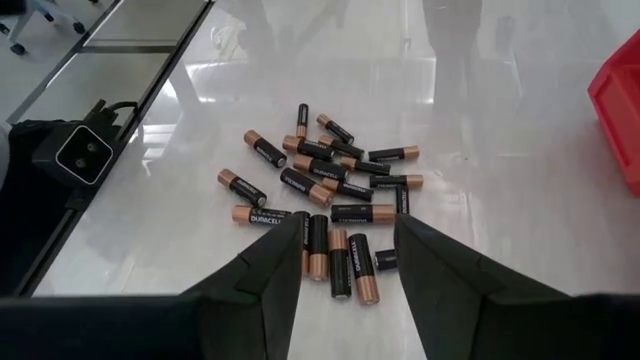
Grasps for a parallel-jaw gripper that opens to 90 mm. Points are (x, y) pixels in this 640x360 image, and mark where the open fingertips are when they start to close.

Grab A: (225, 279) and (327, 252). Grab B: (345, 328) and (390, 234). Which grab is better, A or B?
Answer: B

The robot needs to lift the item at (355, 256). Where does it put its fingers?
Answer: [[297, 249], [396, 283]]

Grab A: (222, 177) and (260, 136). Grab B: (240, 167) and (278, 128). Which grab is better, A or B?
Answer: B

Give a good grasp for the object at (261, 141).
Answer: [[248, 170], [280, 134]]

